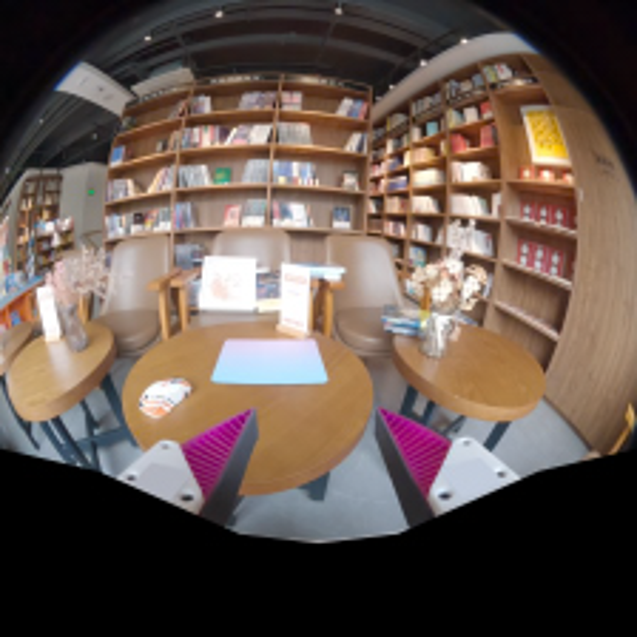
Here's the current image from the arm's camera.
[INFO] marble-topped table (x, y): not in view
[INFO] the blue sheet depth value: 0.592 metres
